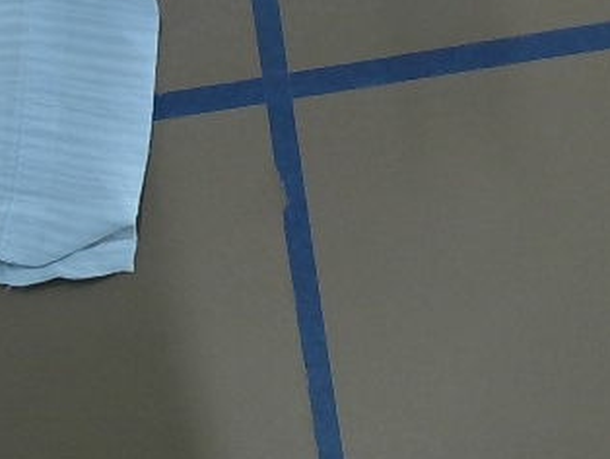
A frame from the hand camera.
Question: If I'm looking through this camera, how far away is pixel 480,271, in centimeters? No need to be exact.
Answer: 34 cm.

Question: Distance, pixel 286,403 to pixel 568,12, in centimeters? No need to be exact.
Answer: 18 cm.

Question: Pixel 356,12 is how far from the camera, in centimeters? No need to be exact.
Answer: 34 cm.

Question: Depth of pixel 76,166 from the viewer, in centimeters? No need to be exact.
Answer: 34 cm.

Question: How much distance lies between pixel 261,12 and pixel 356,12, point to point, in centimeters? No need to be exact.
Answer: 4 cm.

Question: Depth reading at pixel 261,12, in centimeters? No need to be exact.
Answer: 34 cm.

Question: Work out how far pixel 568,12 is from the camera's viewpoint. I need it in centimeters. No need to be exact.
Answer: 34 cm.

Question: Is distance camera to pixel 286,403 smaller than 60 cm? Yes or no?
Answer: Yes.

